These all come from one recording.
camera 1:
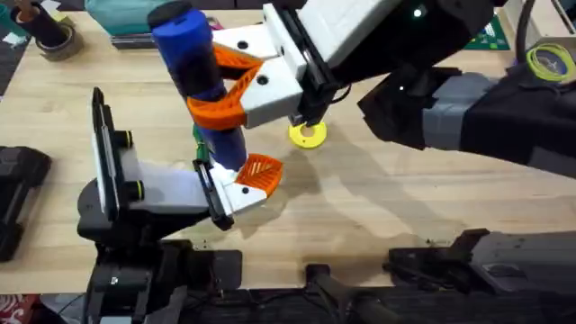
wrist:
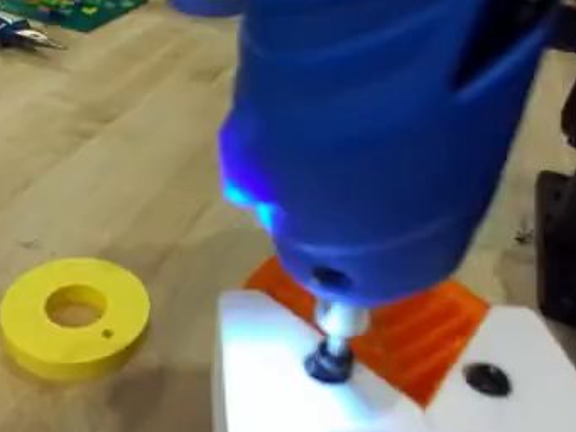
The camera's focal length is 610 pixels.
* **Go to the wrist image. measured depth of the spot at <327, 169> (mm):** 111
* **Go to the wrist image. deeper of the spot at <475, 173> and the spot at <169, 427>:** spot at <169, 427>
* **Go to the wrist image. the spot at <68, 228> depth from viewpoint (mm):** 435
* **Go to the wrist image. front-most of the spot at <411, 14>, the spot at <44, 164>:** spot at <411, 14>
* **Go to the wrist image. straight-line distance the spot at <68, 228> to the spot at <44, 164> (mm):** 93
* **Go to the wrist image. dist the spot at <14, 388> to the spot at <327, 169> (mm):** 278
